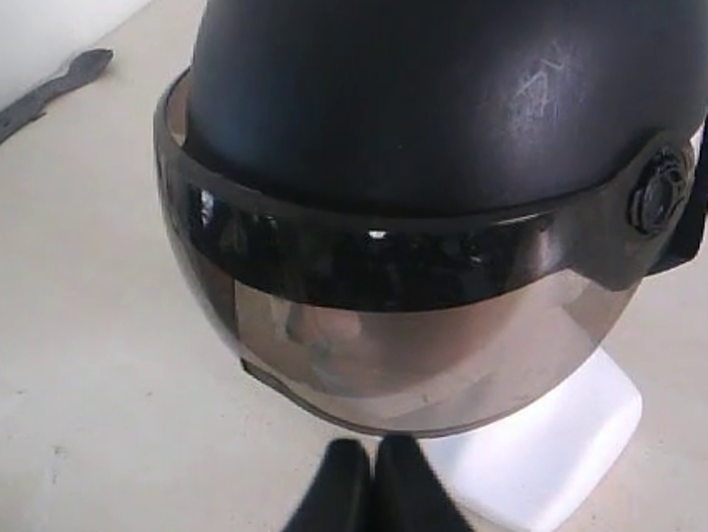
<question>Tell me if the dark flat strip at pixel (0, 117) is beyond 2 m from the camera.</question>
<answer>No.</answer>
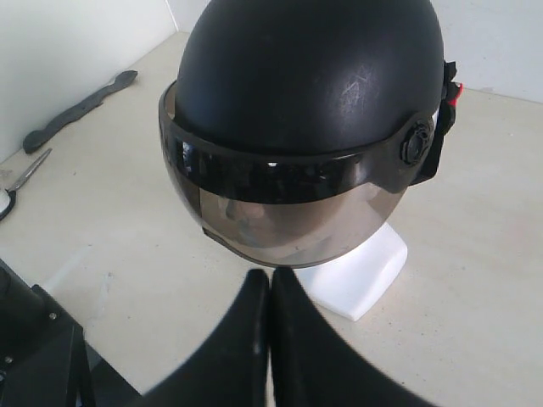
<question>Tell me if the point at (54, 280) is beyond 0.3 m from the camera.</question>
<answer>Yes.</answer>
